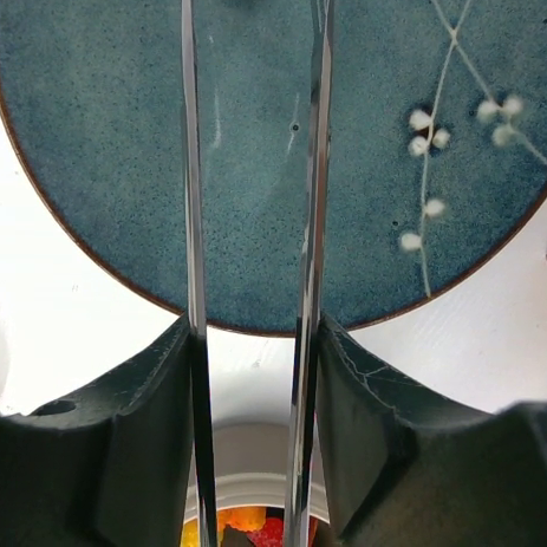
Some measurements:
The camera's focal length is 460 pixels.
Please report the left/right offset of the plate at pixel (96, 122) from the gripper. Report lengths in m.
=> For the plate at pixel (96, 122): 0.061 meters left.
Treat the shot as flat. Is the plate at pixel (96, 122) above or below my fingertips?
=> In the shot, the plate at pixel (96, 122) is above the fingertips.
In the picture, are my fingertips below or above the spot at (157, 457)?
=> In the picture, the fingertips are above the spot at (157, 457).
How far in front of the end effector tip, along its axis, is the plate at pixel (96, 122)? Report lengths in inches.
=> About 2.9 inches, forward only.
